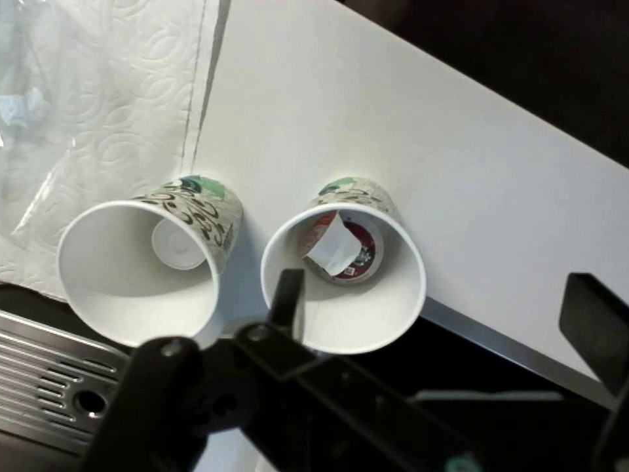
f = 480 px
Input: the depth at point column 221, row 72? (in centimetres)
Output: 32.9 centimetres.
Input: Estimate the distance that separates point column 66, row 271 and the red-lidded pod at column 369, row 256. (in centimetres)
Output: 17.3 centimetres.
Input: Where along the depth axis is point column 215, row 23, counting from the camera? (in centimetres)
Output: 31.7 centimetres.
Input: In this picture, how far from the camera is the receiving cup at column 115, row 281? (in centimetres)
Output: 30.0 centimetres.
Input: How much farther than the red-lidded pod at column 369, row 256 is point column 620, row 75 from the camera? (in centimetres)
Output: 68.8 centimetres.
Input: Need depth of point column 446, row 238 from the camera. (in centimetres)
Output: 35.3 centimetres.
Input: What distance separates point column 315, row 92 from the receiving cup at column 115, row 281? (in centimetres)
Output: 17.6 centimetres.
